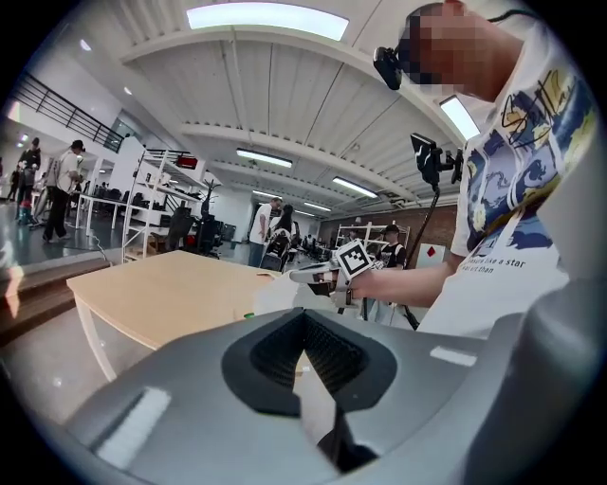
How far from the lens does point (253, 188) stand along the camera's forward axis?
535.1cm

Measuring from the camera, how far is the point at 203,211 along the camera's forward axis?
2.091 m

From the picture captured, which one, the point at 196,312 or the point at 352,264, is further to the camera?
the point at 196,312

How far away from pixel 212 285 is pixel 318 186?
4533 millimetres

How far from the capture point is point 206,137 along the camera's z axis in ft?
8.225

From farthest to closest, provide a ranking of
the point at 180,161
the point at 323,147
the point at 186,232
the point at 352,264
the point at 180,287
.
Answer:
the point at 180,161, the point at 323,147, the point at 186,232, the point at 180,287, the point at 352,264

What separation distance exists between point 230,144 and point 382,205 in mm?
4403

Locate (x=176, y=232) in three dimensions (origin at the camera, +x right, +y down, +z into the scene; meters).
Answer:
(-1.993, -0.131, 1.854)

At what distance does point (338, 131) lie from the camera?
6.292ft

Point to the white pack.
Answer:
(271, 296)

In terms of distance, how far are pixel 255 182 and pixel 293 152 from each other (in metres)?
3.178

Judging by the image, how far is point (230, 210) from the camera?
5.546 meters

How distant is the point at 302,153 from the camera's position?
2.495m

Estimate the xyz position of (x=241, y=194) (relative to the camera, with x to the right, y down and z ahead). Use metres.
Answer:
(-2.513, -1.920, 5.530)

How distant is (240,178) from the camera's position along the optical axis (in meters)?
5.026

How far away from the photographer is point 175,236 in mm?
1855

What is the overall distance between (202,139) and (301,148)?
8.017 ft

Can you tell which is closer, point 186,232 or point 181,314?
point 181,314
